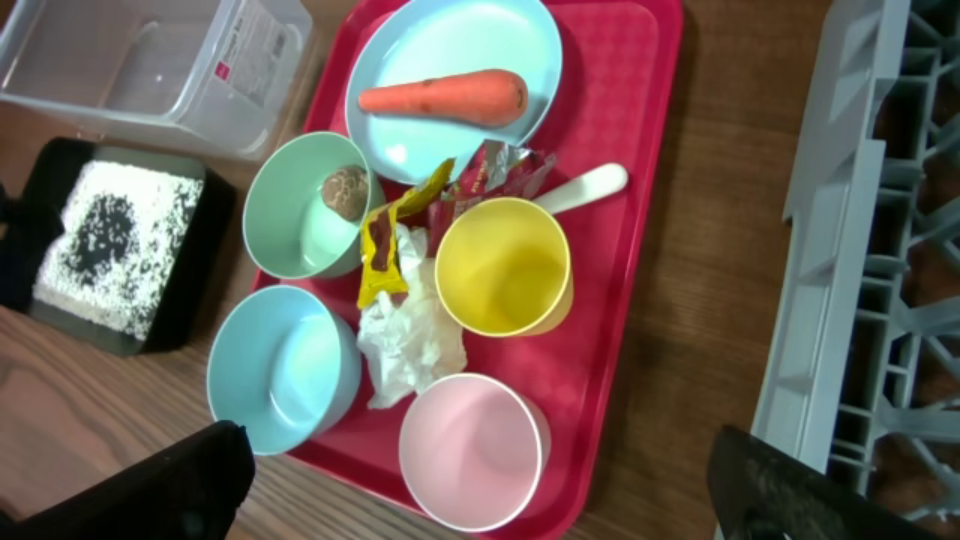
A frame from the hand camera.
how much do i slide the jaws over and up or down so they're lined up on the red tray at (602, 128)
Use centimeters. 9.0 cm right; 1.8 cm up
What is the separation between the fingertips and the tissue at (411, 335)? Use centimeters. 21.6 cm
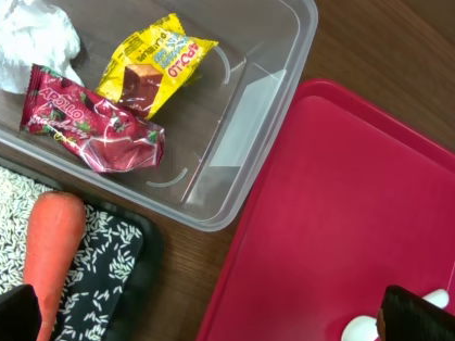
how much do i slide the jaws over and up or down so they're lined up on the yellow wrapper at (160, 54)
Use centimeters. 4.1 cm left; 3.8 cm up
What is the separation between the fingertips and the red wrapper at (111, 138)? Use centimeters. 19.3 cm
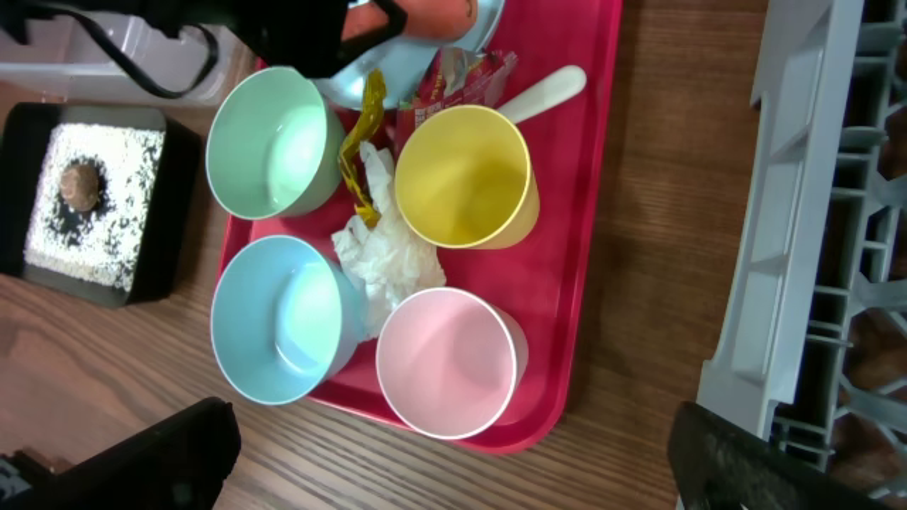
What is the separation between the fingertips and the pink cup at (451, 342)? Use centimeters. 21.1 cm
